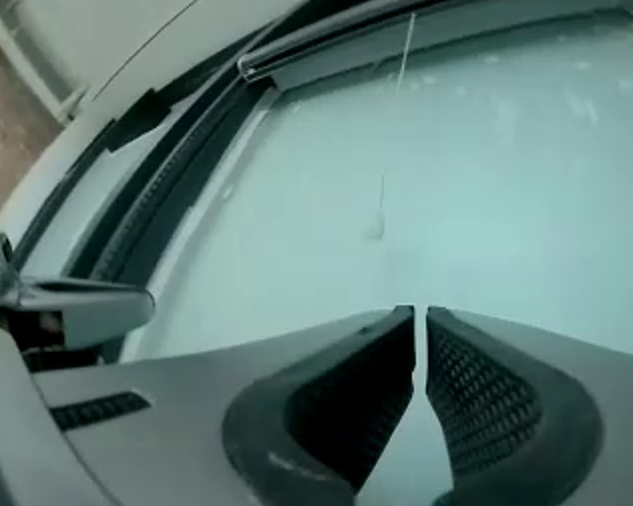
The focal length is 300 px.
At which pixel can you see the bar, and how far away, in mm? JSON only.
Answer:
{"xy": [455, 3], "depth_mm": 318}

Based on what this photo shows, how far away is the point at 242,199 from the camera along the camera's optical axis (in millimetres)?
496

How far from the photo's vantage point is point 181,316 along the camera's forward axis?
433 millimetres

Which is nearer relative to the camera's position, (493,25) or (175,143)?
(493,25)

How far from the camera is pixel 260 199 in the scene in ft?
1.52

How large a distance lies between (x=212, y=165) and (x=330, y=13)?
761 millimetres

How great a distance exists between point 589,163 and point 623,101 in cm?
10.0

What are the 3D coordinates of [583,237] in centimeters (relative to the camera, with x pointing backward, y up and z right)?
(-17.1, -0.1, 19.2)

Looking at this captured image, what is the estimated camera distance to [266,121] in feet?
2.03

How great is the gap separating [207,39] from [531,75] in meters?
1.75

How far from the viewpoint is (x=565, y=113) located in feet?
0.71

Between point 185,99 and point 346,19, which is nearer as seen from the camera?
point 346,19

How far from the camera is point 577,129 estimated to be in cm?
20.1

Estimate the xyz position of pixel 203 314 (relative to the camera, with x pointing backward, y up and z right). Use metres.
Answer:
(-0.405, -0.078, -0.141)

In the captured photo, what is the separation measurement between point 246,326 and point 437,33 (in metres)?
0.52

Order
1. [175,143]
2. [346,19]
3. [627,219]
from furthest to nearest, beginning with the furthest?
[175,143]
[346,19]
[627,219]

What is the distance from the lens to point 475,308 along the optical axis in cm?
20.9

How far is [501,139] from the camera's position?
25.5 centimetres
